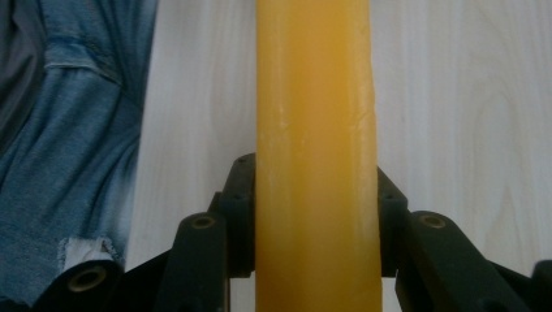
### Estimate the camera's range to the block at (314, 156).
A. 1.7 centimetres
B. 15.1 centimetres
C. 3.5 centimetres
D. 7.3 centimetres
D

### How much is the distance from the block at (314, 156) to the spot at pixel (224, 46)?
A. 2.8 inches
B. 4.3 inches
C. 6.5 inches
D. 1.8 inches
C

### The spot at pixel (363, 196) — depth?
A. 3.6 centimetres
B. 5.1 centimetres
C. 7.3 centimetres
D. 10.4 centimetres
C

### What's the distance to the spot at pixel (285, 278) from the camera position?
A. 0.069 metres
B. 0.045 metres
A

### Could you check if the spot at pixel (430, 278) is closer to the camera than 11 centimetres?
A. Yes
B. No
A

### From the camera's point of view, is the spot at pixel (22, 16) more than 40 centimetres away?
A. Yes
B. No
B

